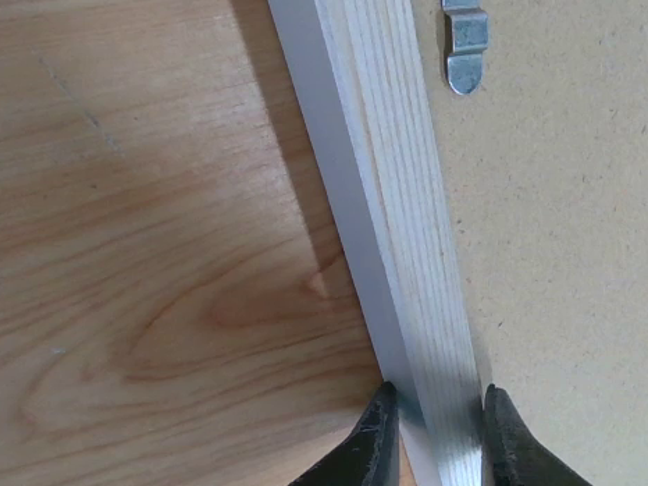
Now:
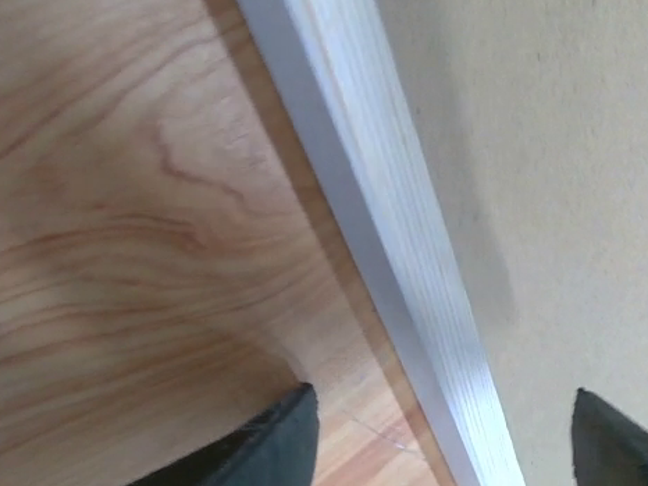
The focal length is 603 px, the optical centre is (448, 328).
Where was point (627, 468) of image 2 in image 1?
on the gripper
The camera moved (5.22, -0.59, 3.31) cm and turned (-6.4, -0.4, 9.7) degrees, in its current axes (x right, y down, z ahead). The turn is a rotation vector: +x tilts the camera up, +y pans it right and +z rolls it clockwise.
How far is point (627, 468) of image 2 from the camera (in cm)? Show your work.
Same point in image 1: it moves with the camera, so can't triangulate
Depth: about 10.2 cm
